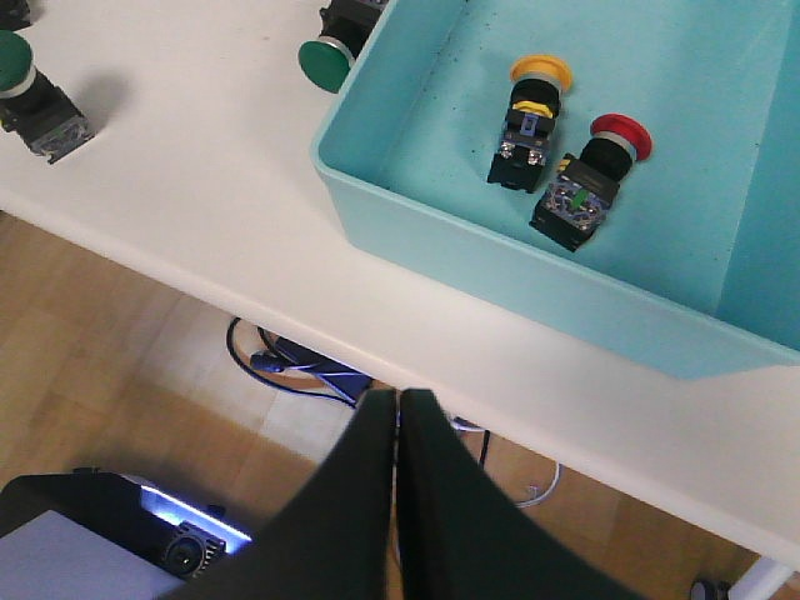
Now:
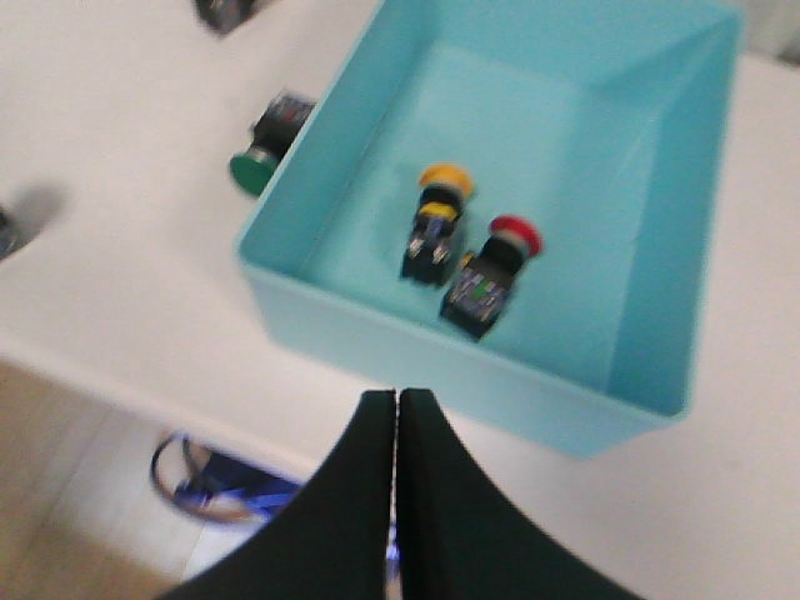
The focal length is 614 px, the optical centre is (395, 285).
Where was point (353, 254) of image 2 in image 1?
[435, 154]
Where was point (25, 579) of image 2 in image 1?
[119, 430]
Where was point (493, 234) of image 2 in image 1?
[594, 136]
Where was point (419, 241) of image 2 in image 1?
[511, 143]
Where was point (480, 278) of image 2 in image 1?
[578, 187]
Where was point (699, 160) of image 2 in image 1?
out of view
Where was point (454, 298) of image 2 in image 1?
[548, 207]
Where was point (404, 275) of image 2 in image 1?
[492, 180]
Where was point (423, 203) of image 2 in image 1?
[515, 99]
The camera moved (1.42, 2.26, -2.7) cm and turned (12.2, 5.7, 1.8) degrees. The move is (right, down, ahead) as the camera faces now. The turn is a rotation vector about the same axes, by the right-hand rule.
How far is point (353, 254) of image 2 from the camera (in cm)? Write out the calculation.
Same point in image 1: (435, 154)
Lens distortion: small
Without the rotation = (435, 154) rotated by (-12.2, -5.7, -1.8) degrees = (371, 287)
Disparity in y = 287 - 254 = 33 px
Pixels from centre = 287 - 285 = 2 px
Depth = (focal length * move down - pixels from centre * move ahead) / disparity = (614 * 2.26 - 2 * (-2.7)) / 33 = (1387.64 - (-5.4)) / 33 = 1393.04 / 33 = 42.2 cm
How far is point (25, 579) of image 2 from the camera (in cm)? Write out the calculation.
Same point in image 1: (119, 430)
Lens distortion: small
Without the rotation = (119, 430) rotated by (-12.2, -5.7, -1.8) degrees = (22, 602)
Disparity in y = 602 - 579 = 23 px
Pixels from centre = 602 - 285 = 317 px
Depth = (focal length * move down - pixels from centre * move ahead) / disparity = (614 * 2.26 - 317 * (-2.7)) / 23 = (1387.64 - (-855.9)) / 23 = 2243.54 / 23 = 97.5 cm
